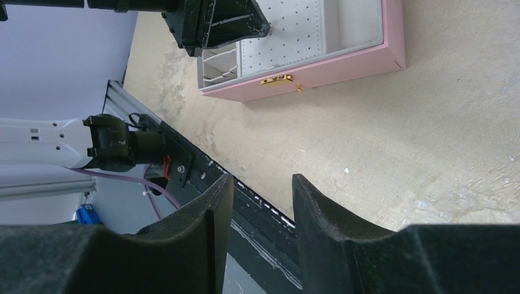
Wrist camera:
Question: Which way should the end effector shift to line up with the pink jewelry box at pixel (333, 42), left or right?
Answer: right

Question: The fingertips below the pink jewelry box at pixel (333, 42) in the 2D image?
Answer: yes

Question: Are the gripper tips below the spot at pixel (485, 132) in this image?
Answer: yes

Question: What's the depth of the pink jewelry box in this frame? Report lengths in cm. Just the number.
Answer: 25.0

